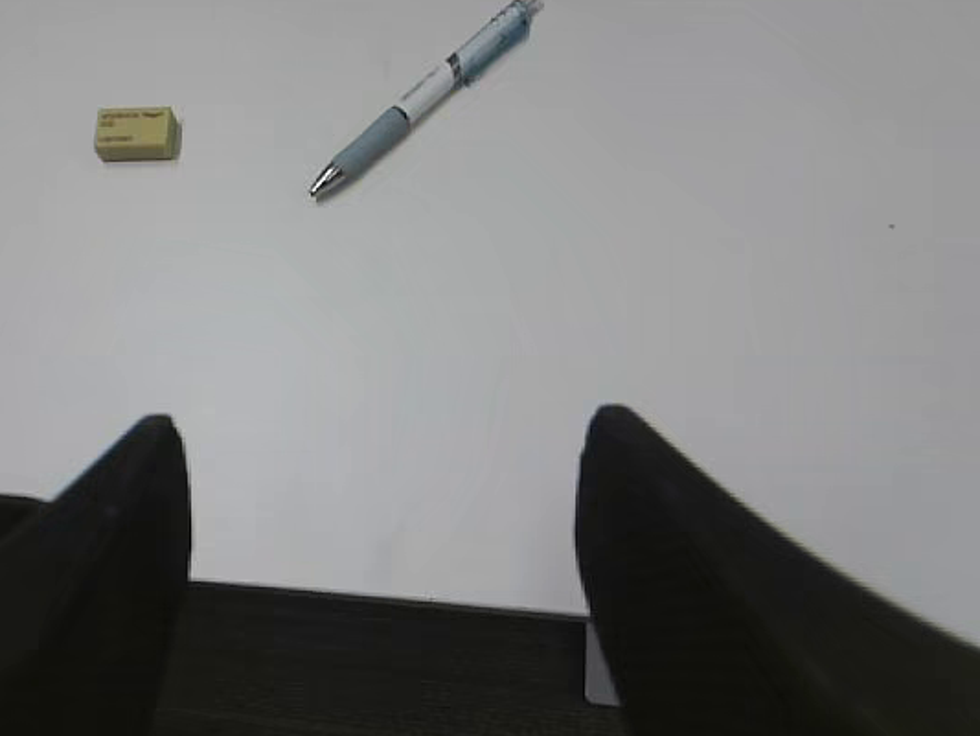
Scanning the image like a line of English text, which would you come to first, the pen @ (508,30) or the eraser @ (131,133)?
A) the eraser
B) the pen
A
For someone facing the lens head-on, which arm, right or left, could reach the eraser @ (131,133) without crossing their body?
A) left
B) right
B
